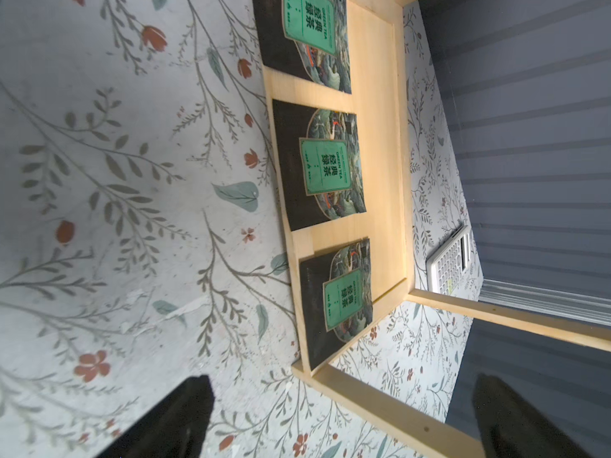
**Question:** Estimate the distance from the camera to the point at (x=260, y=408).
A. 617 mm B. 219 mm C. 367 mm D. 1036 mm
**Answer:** B.

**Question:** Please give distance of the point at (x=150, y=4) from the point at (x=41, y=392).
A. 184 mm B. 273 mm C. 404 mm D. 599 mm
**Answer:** A.

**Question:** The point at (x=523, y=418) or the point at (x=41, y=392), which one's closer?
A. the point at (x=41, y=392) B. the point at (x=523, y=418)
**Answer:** B.

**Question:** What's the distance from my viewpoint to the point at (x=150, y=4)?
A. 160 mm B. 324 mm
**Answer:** A.

